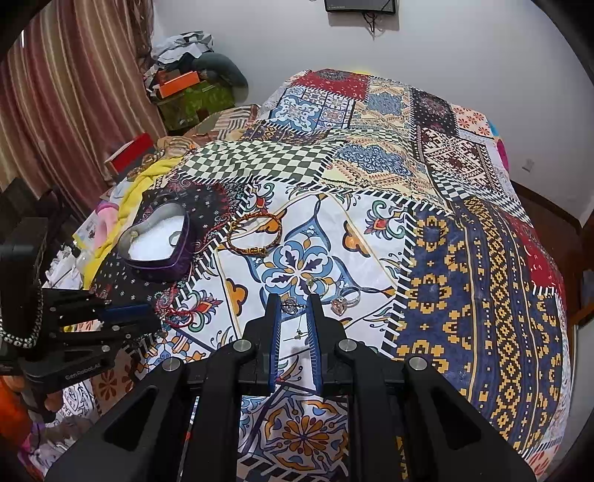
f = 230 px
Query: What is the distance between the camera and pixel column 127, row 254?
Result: about 23.1 centimetres
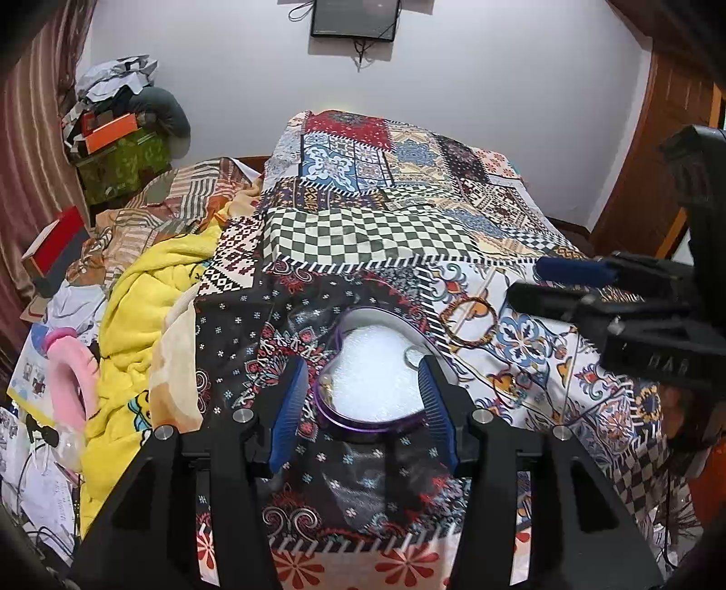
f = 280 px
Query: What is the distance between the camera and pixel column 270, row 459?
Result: about 6.3 centimetres
